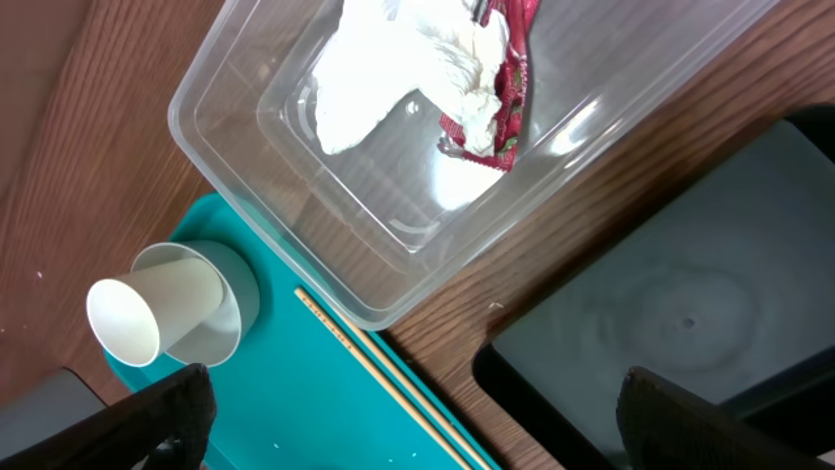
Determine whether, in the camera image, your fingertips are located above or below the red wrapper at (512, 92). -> below
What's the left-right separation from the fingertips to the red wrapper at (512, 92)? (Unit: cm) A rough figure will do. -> 6 to the right
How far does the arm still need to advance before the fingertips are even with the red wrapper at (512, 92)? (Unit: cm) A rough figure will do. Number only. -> 20
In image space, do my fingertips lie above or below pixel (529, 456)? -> above
